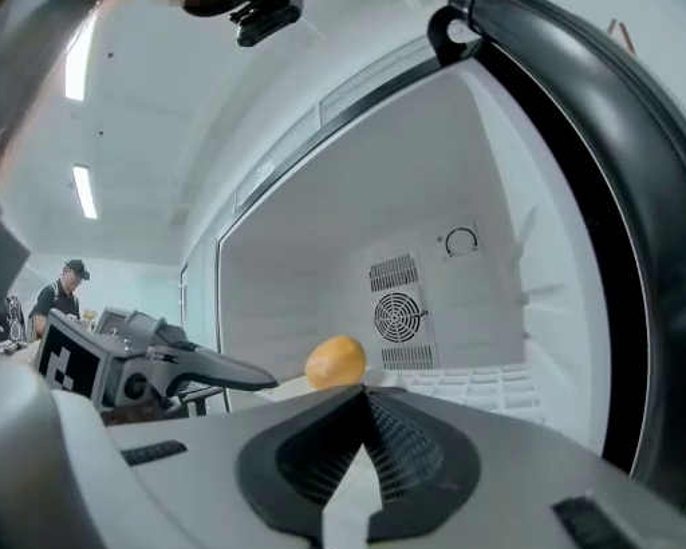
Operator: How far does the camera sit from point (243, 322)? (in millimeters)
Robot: ~288 millimeters.
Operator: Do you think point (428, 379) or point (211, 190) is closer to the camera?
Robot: Point (428, 379).
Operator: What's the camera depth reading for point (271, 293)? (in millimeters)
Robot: ~336 millimeters.
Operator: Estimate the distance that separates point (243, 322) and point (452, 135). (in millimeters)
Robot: ~337 millimeters.
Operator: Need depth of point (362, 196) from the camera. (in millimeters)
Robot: ~218 millimeters.
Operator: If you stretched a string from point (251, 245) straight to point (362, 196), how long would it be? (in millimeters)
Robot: ~187 millimeters.
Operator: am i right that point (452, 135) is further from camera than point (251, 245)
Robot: No.
